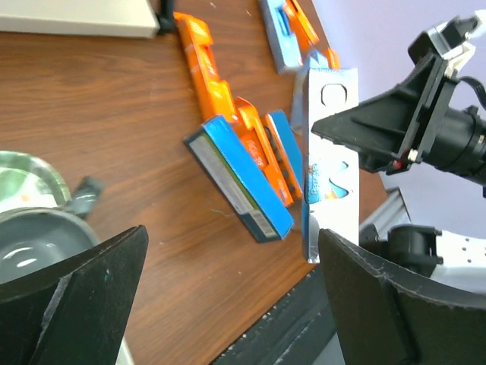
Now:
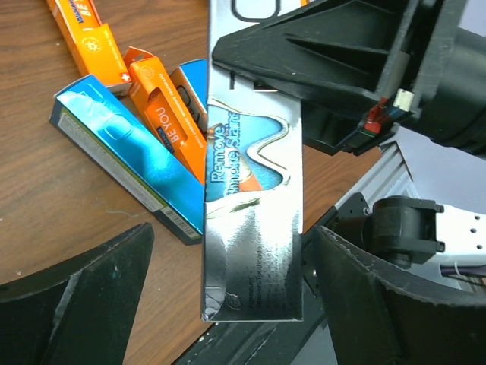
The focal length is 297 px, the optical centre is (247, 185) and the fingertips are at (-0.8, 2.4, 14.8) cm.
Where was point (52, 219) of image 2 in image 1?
[181, 209]
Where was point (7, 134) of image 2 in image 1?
[159, 147]
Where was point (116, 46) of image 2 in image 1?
[231, 96]
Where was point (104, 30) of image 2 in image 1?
[223, 84]
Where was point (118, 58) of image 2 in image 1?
[232, 104]
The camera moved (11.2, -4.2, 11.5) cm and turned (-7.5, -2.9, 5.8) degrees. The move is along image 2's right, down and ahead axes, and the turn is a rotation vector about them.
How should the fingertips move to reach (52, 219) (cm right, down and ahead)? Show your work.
In image 1: (181, 209)
Lens distortion: small
Corrected for the turn = (181, 209) rotated by (7.5, 2.9, -5.8) degrees = (198, 176)
Parallax in x = 198 - 52 = 146 px
Pixels from centre = 198 - 247 = -49 px
Depth = (focal length * move right - pixels from centre * move ahead) / parallax = (297 * 11.2 - (-49) * 11.5) / 146 = (3326.4 - (-563.5)) / 146 = 3889.9 / 146 = 26.6 cm
Right of the camera ≈ -17.7 cm
Down from the camera ≈ 3.1 cm
Offset = (right, down, depth) - fingertips = (-17.7, 3.1, 26.6) - (-0.8, 2.4, 14.8) = (-16.9, 0.7, 11.8) cm
Would closing now pinch that exact spot? no
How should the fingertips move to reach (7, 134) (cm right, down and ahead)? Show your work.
In image 1: (159, 147)
Lens distortion: small
Corrected for the turn = (159, 147) rotated by (7.5, 2.9, -5.8) degrees = (168, 116)
Parallax in x = 168 - 7 = 161 px
Pixels from centre = 168 - 247 = -79 px
Depth = (focal length * move right - pixels from centre * move ahead) / parallax = (297 * 11.2 - (-79) * 11.5) / 161 = (3326.4 - (-908.5)) / 161 = 4234.9 / 161 = 26.3 cm
Right of the camera ≈ -21.6 cm
Down from the camera ≈ -4.5 cm
Offset = (right, down, depth) - fingertips = (-21.6, -4.5, 26.3) - (-0.8, 2.4, 14.8) = (-20.8, -6.9, 11.5) cm
Would closing now pinch that exact spot? no
